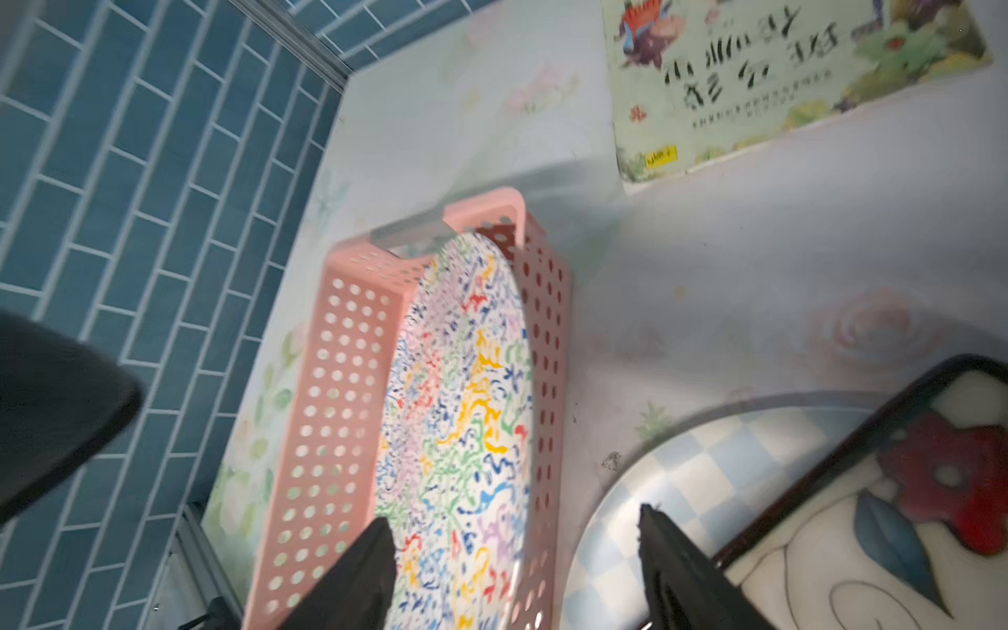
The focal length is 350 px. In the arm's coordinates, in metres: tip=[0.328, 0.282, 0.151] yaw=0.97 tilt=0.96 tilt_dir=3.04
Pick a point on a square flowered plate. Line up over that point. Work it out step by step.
Square flowered plate: pixel (899, 518)
Spot straight below the gripper: (647, 494)
Error right in the image ≈ 0.100 m
Error up in the image ≈ -0.003 m
Image right, in the arm's axes = (cos(yaw), sin(yaw)) = (cos(0.97), sin(0.97)) = (0.565, 0.825)
Image up, in the arm's axes = (-sin(yaw), cos(yaw)) = (-0.825, 0.565)
Move = error right × image right + error up × image up = 0.100 × (0.565, 0.825) + (-0.003) × (-0.825, 0.565) = (0.059, 0.081) m
Goal = tip + move = (0.328, 0.282) + (0.059, 0.081) = (0.387, 0.363) m
Length of the move = √(0.059² + 0.081²) = 0.100 m
Already lined up (within 0.02 m)? 0.100 ≥ 0.02, so no
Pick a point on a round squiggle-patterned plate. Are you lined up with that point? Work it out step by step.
Round squiggle-patterned plate: pixel (463, 381)
Spot straight below the gripper: (647, 494)
Error right in the image ≈ -0.081 m
Error up in the image ≈ 0.057 m
Image right, in the arm's axes = (cos(yaw), sin(yaw)) = (cos(0.97), sin(0.97)) = (0.565, 0.825)
Image up, in the arm's axes = (-sin(yaw), cos(yaw)) = (-0.825, 0.565)
Move = error right × image right + error up × image up = -0.081 × (0.565, 0.825) + 0.057 × (-0.825, 0.565) = (-0.093, -0.035) m
Goal = tip + move = (0.328, 0.282) + (-0.093, -0.035) = (0.235, 0.247) m
Length of the move = √((-0.093)² + (-0.035)²) = 0.099 m
Lined up (within 0.02 m)? 0.099 ≥ 0.02, so no
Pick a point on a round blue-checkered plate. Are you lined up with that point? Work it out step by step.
Round blue-checkered plate: pixel (697, 452)
Spot straight below the gripper: (647, 494)
Error right in the image ≈ 0.029 m
Error up in the image ≈ 0.021 m
Image right, in the arm's axes = (cos(yaw), sin(yaw)) = (cos(0.97), sin(0.97)) = (0.565, 0.825)
Image up, in the arm's axes = (-sin(yaw), cos(yaw)) = (-0.825, 0.565)
Move = error right × image right + error up × image up = 0.029 × (0.565, 0.825) + 0.021 × (-0.825, 0.565) = (-0.001, 0.036) m
Goal = tip + move = (0.328, 0.282) + (-0.001, 0.036) = (0.327, 0.318) m
Length of the move = √((-0.001)² + 0.036²) = 0.036 m
Lined up (within 0.02 m)? 0.036 ≥ 0.02, so no
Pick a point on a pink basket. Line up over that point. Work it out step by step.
Pink basket: pixel (337, 354)
Spot straight below the gripper: (647, 494)
Error right in the image ≈ -0.250 m
Error up in the image ≈ 0.100 m
Image right, in the arm's axes = (cos(yaw), sin(yaw)) = (cos(0.97), sin(0.97)) = (0.565, 0.825)
Image up, in the arm's axes = (-sin(yaw), cos(yaw)) = (-0.825, 0.565)
Move = error right × image right + error up × image up = -0.250 × (0.565, 0.825) + 0.100 × (-0.825, 0.565) = (-0.224, -0.150) m
Goal = tip + move = (0.328, 0.282) + (-0.224, -0.150) = (0.104, 0.132) m
Length of the move = √((-0.224)² + (-0.150)²) = 0.270 m
Already lined up (within 0.02 m)? 0.270 ≥ 0.02, so no
